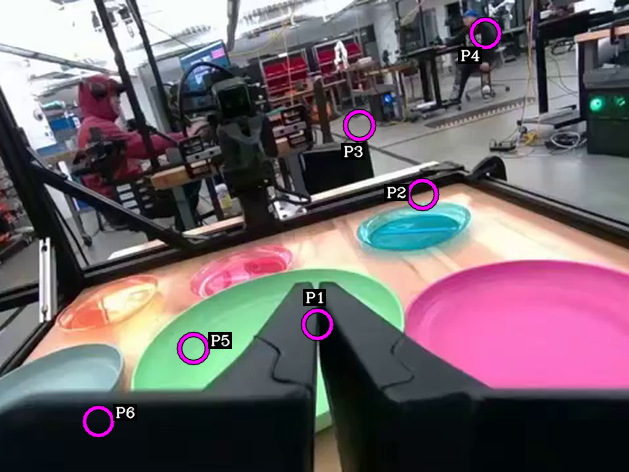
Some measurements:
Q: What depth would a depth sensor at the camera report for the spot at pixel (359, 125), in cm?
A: 499.3 cm
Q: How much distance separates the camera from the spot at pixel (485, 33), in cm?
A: 464.2 cm
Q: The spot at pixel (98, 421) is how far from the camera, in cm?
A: 3.4 cm
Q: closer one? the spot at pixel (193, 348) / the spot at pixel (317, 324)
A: The spot at pixel (317, 324)
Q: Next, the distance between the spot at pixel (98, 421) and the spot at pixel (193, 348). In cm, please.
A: 41.5 cm
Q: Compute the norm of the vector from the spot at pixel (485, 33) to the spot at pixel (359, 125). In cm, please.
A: 157.4 cm
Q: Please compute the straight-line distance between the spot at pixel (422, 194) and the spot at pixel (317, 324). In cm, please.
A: 71.1 cm
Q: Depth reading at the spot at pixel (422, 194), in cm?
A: 76.3 cm
